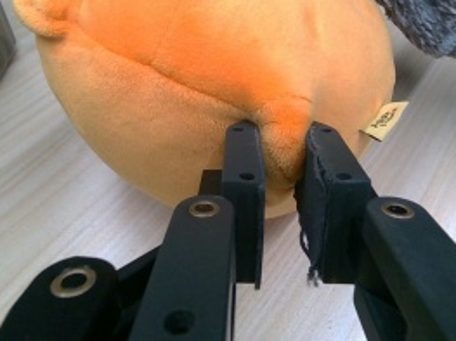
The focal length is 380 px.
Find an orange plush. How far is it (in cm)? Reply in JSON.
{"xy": [214, 26], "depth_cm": 11.9}
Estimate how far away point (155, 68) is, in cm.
12.3
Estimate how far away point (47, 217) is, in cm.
17.5
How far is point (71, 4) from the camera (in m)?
0.110
